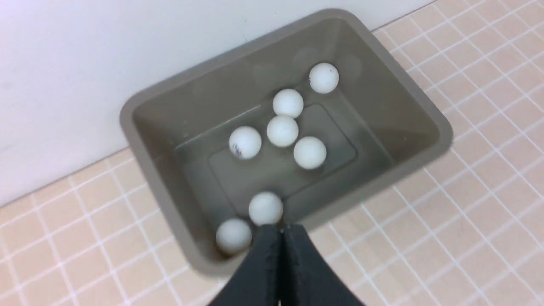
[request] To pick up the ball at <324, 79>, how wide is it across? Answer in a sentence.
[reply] I'd say 39 mm.
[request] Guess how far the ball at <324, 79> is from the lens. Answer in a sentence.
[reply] It's roughly 496 mm from the lens.
